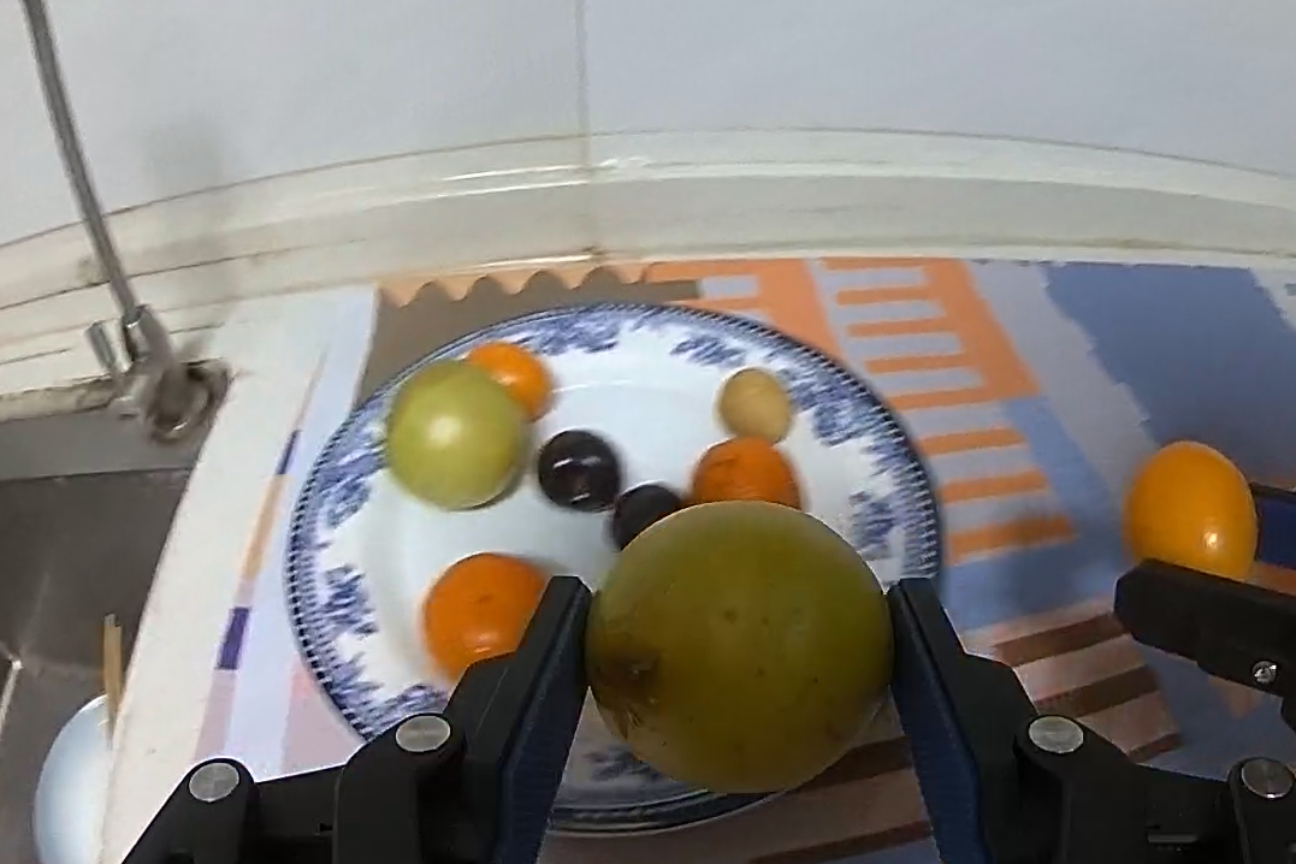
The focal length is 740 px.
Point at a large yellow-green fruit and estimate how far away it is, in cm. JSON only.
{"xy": [735, 633], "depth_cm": 9.8}
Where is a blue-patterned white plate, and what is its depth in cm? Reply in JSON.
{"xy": [635, 373], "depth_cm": 29.7}
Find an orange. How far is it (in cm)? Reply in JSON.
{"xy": [475, 611], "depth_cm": 17.9}
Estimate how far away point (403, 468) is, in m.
0.22
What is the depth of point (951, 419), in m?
0.30
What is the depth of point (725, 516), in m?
0.11
